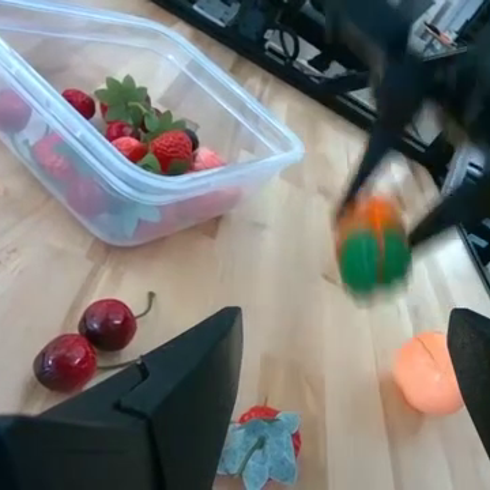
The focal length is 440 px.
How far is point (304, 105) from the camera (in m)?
0.687
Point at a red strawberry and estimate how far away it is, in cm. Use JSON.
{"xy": [8, 108], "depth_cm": 24.5}
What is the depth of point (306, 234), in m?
0.399
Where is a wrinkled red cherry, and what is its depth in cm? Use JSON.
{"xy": [108, 320], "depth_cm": 20.5}
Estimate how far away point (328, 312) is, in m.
0.330
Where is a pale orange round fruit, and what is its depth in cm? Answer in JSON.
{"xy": [426, 380], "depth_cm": 28.1}
